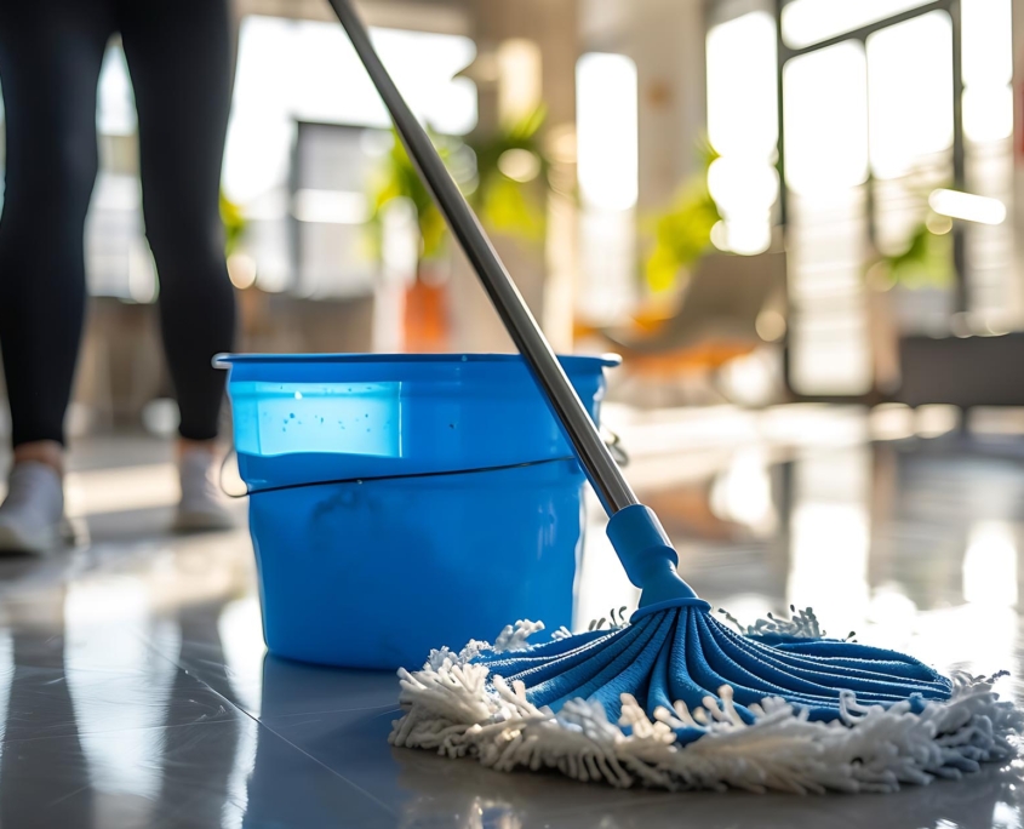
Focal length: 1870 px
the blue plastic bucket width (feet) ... 0.8
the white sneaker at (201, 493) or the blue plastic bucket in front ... blue plastic bucket
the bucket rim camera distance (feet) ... 4.4
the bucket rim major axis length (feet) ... 1.0
